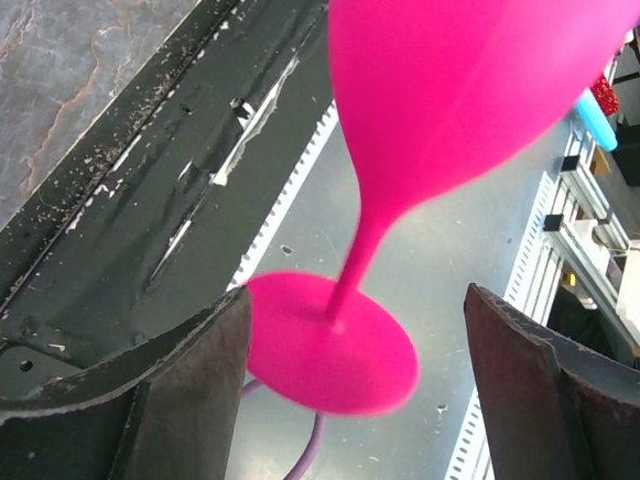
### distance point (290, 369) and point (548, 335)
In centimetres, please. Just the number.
8.1

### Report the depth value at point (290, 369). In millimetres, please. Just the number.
151

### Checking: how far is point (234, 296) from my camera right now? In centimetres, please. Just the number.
13.4

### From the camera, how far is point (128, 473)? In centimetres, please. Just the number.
7.3

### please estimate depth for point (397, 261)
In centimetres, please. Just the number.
49.0

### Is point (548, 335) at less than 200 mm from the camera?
Yes.

